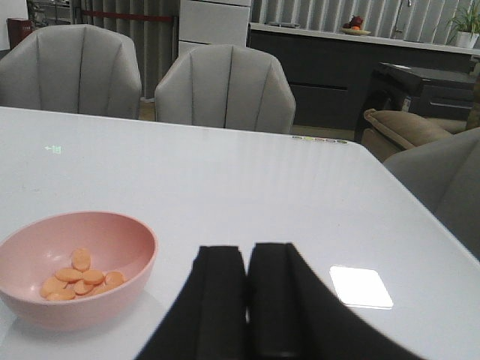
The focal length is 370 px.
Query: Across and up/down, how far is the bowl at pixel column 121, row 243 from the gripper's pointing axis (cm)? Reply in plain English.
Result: Aligning the claw with the bowl at pixel column 121, row 243 in the end effector's frame takes 12.9 centimetres to the left and 13.9 centimetres down.
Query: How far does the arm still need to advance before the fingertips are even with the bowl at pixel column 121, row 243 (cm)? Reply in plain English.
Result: The along-axis distance from the fingertips to the bowl at pixel column 121, row 243 works out to 24.3 centimetres.
